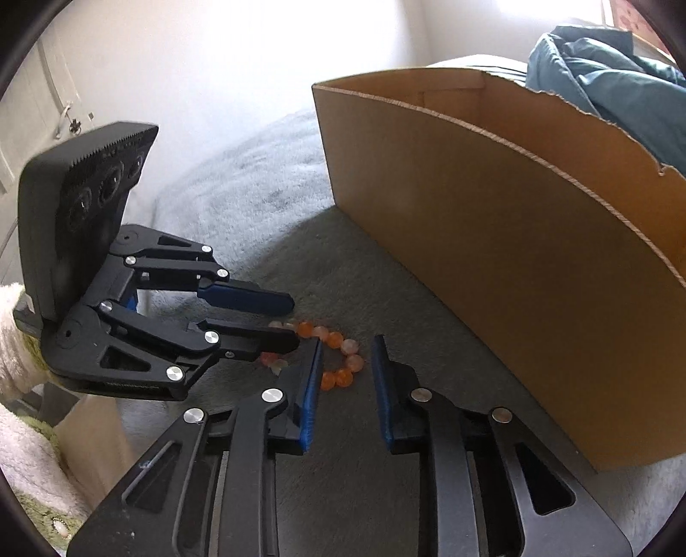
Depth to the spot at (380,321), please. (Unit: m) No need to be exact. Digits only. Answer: 0.16
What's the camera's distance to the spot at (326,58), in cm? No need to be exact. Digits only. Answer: 102
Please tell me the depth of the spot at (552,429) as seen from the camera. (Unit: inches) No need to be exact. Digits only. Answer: 4
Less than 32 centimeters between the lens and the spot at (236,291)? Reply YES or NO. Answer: YES
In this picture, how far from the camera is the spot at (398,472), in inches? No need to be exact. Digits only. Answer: 4
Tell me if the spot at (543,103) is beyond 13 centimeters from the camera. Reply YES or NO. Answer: YES
